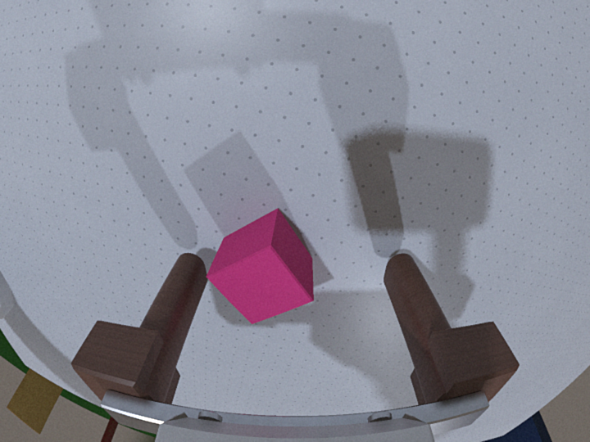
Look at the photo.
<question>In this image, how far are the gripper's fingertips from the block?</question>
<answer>2.6 centimeters</answer>
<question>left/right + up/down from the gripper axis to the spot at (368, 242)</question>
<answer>Right by 3.0 centimeters / up by 0.9 centimeters</answer>
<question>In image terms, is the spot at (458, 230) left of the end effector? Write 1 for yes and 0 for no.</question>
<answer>0</answer>
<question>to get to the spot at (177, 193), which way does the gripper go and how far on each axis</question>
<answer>Left by 4.8 centimeters / up by 3.0 centimeters / forward by 1.0 centimeters</answer>
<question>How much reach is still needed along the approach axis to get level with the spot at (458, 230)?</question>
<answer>0.7 centimeters</answer>
